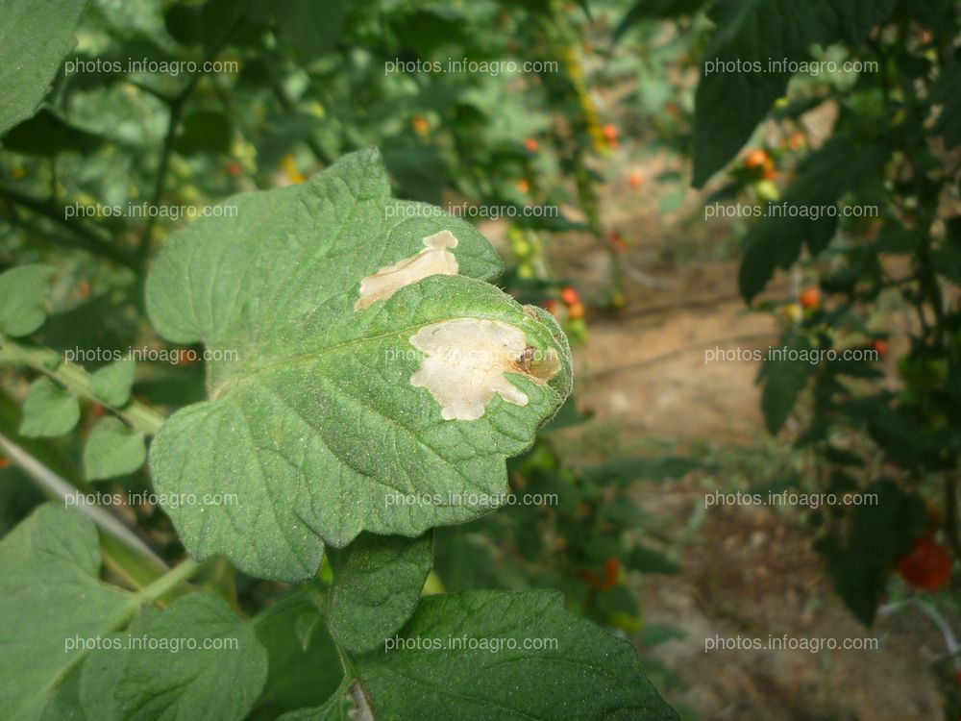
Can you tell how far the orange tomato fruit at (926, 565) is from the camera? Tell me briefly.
Its depth is about 68.6 cm.
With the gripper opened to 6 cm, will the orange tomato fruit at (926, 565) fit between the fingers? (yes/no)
yes
